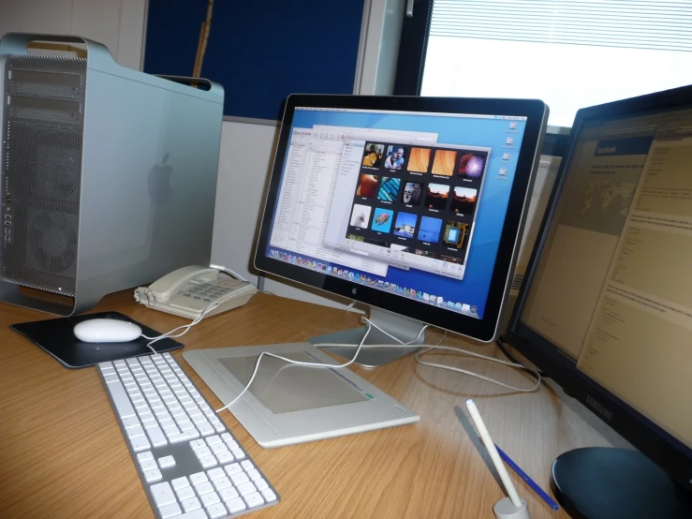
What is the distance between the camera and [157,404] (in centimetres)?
57

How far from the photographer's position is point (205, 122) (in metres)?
1.08

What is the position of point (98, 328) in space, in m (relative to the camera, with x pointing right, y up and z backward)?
(-0.36, -0.10, -0.73)

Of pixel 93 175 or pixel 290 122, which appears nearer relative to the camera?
pixel 93 175

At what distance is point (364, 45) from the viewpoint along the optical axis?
1.25 metres

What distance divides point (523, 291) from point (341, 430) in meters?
0.36

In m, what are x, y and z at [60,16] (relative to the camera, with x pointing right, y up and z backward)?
(-0.90, 0.77, -1.57)

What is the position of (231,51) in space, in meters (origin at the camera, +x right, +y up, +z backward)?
(-0.32, 0.57, -1.37)

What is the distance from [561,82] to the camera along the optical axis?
132 centimetres

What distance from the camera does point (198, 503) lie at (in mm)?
418

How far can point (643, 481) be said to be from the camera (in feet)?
1.82

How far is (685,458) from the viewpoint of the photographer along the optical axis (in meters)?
0.43

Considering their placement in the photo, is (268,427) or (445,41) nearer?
(268,427)

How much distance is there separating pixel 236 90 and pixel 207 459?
1.13 metres

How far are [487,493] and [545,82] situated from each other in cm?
116

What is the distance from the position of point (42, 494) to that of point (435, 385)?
0.54 meters

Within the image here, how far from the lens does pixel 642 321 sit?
512 mm

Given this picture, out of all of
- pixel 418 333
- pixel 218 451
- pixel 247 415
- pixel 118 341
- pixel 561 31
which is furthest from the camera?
pixel 561 31

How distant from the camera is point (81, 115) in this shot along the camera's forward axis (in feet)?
2.53

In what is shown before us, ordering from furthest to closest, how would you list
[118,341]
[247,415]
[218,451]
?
[118,341] → [247,415] → [218,451]

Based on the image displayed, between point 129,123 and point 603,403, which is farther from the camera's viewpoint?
point 129,123

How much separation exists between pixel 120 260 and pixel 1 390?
35 centimetres

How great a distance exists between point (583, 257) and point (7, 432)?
0.69 meters
